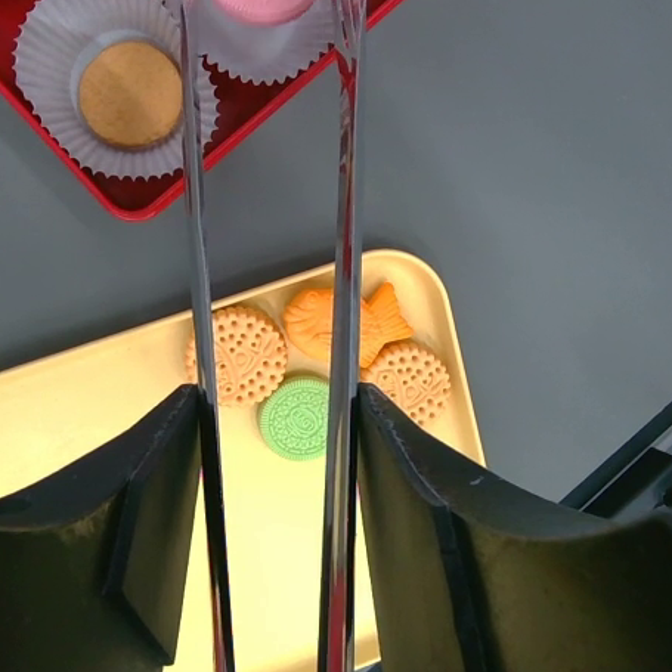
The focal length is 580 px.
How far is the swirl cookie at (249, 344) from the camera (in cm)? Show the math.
True size ~ 4.7 cm
Edge pixels: (248, 307), (253, 404)
Size in the image = sqrt((253 - 248)**2 + (404 - 307)**2) = 97 px
Distance = focal length * true size / size in the image = 580 * 4.7 / 97 = 28.1 cm
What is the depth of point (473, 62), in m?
0.269
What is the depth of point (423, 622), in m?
0.079
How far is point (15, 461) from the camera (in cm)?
27.9
